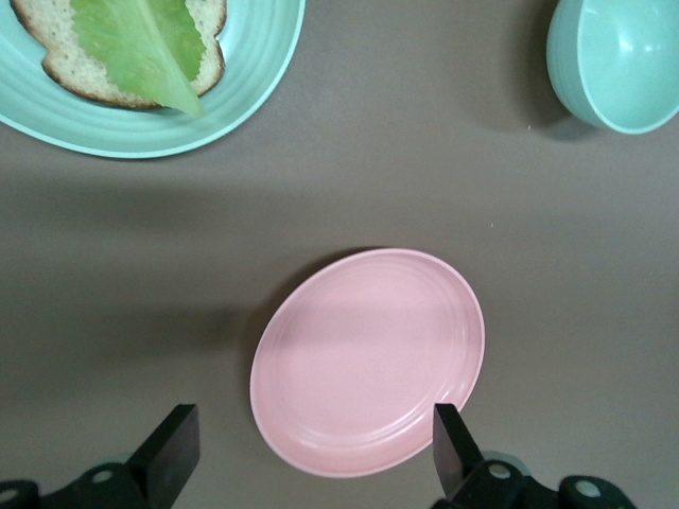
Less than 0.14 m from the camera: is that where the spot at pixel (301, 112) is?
no
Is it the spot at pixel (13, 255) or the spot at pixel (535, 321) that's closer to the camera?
the spot at pixel (13, 255)
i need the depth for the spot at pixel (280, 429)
0.32 m
